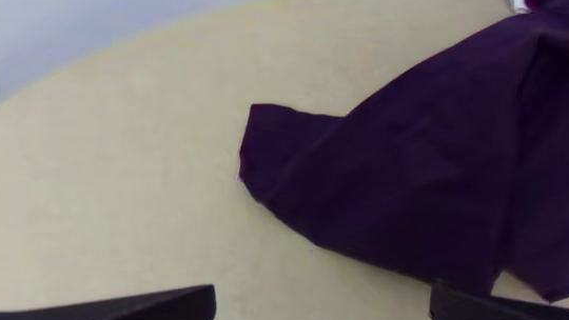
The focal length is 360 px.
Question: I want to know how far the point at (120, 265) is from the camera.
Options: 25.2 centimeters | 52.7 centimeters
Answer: 25.2 centimeters

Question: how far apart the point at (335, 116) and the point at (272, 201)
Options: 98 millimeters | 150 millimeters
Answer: 98 millimeters

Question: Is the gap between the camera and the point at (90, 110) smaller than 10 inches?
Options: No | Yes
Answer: No

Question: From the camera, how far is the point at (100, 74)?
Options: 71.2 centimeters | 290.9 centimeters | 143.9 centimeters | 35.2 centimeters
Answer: 35.2 centimeters

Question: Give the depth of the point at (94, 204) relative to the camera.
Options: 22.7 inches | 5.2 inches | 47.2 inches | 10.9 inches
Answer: 10.9 inches

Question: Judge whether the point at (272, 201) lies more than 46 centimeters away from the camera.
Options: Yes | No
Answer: No

